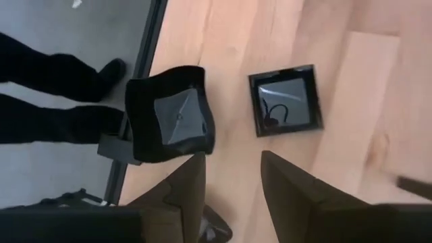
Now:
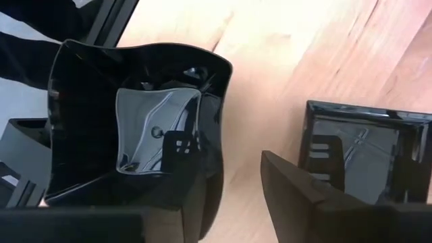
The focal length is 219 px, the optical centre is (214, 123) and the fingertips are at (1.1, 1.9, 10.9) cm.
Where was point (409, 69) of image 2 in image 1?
[301, 45]
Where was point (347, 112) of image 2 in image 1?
[271, 76]
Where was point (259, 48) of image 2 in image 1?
[221, 57]
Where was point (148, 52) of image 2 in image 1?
[166, 75]
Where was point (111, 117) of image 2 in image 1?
[155, 115]
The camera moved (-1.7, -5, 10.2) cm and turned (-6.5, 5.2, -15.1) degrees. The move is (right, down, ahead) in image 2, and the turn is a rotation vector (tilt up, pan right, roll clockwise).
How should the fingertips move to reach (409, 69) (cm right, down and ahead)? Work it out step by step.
Match in image 1: (301, 45)
Lens distortion: small
Corrected for the turn = (301, 45) rotated by (6.5, -5.2, 15.1) degrees = (302, 43)
Parallax in x = 302 − 409 = -107 px
Pixels from centre = 302 − 214 = 88 px
Depth = (focal length × move right − pixels from centre × move ahead) / parallax = (219 × (-1.7) − 88 × 10.2) / (-107) = (-372.3 − 897.6) / (-107) = -1269.9 / (-107) = 11.9 cm
Right of the camera = (x − centre x) × depth / focal length = (409 − 214) × 11.9 / 219 = 10.6 cm
Down from the camera = (y − centre y) × depth / focal length = (69 − 123) × 11.9 / 219 = -2.9 cm
From the fingertips = (right, down, depth) − fingertips = (10.6, -2.9, 11.9) − (1.1, 1.9, 10.9) = (9.5, -4.8, 1.0) cm
Between the fingers? no
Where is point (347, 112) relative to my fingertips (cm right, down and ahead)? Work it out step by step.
Match in image 1: (271, 76)
Lens distortion: small
Corrected for the turn = (271, 76) rotated by (6.5, -5.2, 15.1) degrees = (265, 65)
Parallax in x = 265 − 347 = -82 px
Pixels from centre = 265 − 214 = 51 px
Depth = (focal length × move right − pixels from centre × move ahead) / parallax = (219 × (-1.7) − 51 × 10.2) / (-82) = (-372.3 − 520.2) / (-82) = -892.5 / (-82) = 10.9 cm
Right of the camera = (x − centre x) × depth / focal length = (347 − 214) × 10.9 / 219 = 6.6 cm
Down from the camera = (y − centre y) × depth / focal length = (112 − 123) × 10.9 / 219 = -0.5 cm
From the fingertips = (right, down, depth) − fingertips = (6.6, -0.5, 10.9) − (1.1, 1.9, 10.9) = (5.5, -2.4, 0.0) cm
Between the fingers? no
